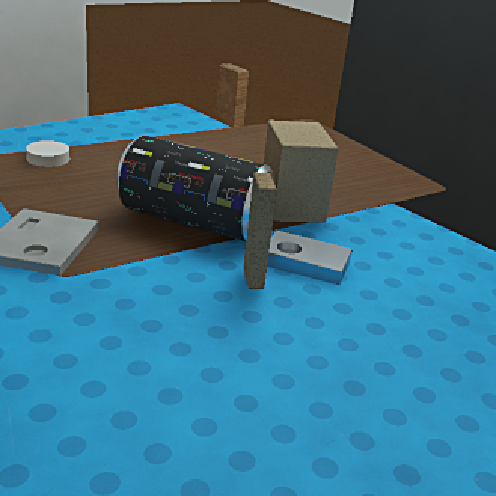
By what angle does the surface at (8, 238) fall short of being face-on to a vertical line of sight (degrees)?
0
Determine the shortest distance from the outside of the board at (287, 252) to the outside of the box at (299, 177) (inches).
1.6
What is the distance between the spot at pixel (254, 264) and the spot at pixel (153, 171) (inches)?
5.0
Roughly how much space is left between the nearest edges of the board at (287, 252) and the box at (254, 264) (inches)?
0.4
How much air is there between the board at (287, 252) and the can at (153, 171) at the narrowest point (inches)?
0.6
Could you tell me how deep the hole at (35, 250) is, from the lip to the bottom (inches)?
0.2
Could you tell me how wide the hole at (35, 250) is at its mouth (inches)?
0.7
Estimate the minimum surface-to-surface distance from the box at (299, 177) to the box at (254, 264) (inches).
3.5
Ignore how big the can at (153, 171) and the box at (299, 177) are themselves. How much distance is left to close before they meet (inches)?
0.3
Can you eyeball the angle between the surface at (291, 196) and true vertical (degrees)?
0
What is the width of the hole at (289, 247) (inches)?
0.8
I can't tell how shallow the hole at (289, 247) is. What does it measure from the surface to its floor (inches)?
0.3
